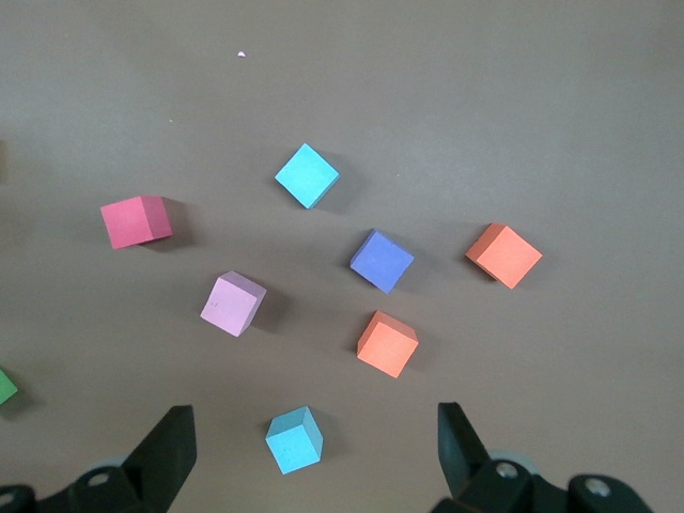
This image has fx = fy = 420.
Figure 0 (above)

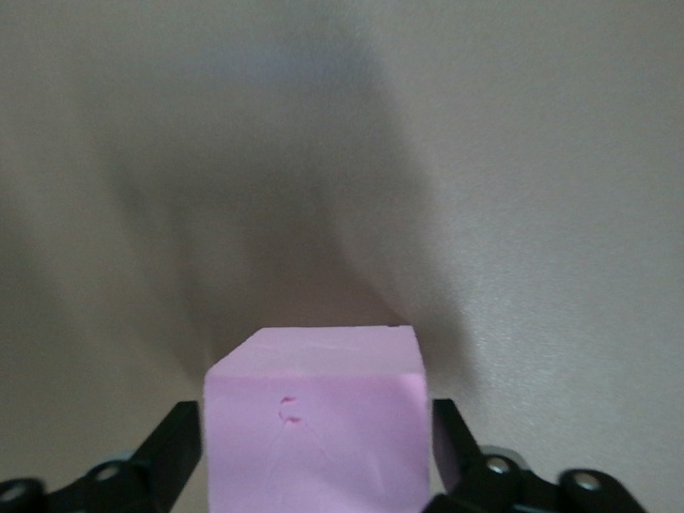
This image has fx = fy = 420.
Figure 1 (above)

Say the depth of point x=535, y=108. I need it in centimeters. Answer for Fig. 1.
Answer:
15.7 centimetres
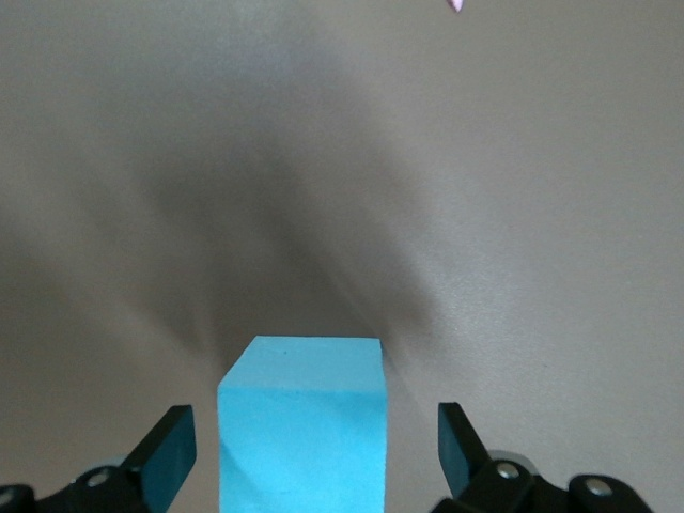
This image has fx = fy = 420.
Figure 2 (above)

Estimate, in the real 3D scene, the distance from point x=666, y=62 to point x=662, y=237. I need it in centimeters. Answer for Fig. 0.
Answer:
23.2 centimetres
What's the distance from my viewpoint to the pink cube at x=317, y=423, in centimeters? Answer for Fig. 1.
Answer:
11.2 centimetres
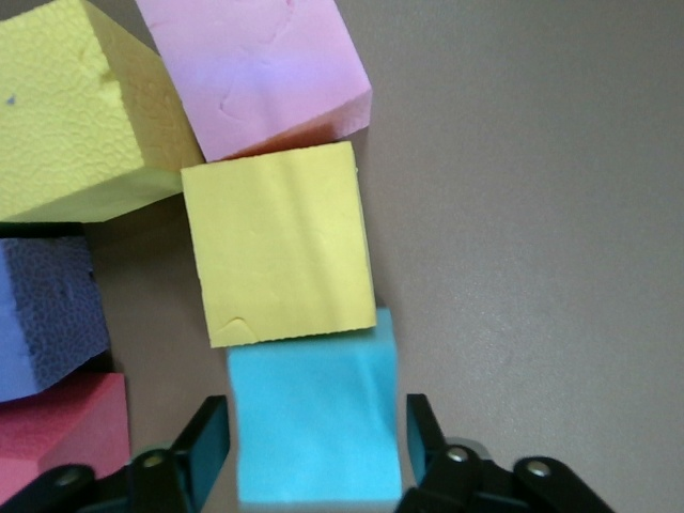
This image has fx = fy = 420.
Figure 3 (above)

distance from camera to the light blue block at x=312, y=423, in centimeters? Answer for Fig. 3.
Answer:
14.8 centimetres
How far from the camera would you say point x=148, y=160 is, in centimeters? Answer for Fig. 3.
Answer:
13.8 centimetres
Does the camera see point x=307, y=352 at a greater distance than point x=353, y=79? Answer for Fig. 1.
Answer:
nope
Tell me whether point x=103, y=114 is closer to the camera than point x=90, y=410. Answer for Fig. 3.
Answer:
yep
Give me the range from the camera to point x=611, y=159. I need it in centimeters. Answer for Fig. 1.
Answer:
15.6 centimetres
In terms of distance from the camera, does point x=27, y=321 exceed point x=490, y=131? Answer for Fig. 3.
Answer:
nope
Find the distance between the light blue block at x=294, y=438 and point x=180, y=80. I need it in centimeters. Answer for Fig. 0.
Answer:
53.1 centimetres
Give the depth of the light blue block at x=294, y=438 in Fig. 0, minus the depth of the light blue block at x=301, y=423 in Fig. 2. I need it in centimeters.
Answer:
43.9 centimetres
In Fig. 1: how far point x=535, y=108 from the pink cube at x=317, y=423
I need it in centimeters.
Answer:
13.8 centimetres
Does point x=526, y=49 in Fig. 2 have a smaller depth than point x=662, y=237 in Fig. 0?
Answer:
yep
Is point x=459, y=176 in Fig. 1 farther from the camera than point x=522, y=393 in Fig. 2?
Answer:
nope
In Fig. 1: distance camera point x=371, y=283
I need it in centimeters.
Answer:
16.8 centimetres
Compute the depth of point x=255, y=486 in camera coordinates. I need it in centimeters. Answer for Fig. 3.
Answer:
15.2 centimetres
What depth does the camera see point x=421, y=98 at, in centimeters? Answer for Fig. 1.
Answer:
16.2 centimetres
